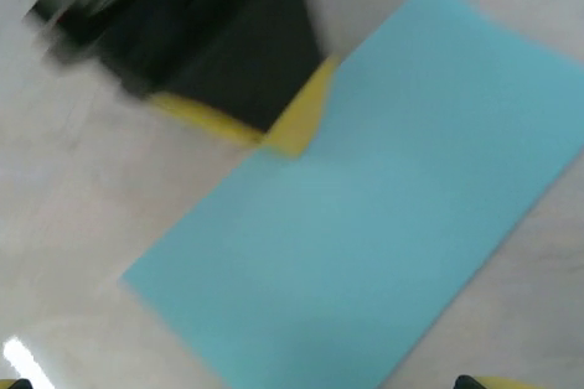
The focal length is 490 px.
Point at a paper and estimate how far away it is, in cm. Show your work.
Location: (304, 279)
Edges: (214, 371), (539, 46)
Size in the image = sqrt((539 - 214)^2 + (371 - 46)^2) = 460 px
True size ≈ 19.6 cm
Distance from the camera = focal length * true size / size in the image = 490 * 19.6 / 460 = 20.9 cm
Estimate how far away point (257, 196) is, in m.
0.208
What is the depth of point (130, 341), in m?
0.197
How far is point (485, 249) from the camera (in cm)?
18.7
